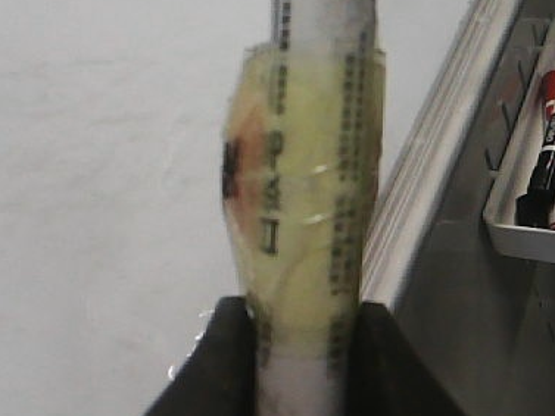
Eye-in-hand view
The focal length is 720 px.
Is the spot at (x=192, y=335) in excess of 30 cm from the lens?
no
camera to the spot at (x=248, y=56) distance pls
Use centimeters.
roughly 9.6 cm
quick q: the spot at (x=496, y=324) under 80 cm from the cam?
yes
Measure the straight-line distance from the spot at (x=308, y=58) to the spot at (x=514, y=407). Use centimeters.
roughly 42.4 cm
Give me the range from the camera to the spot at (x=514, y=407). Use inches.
roughly 18.2 in
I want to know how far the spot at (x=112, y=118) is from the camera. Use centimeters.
roughly 22.3 cm
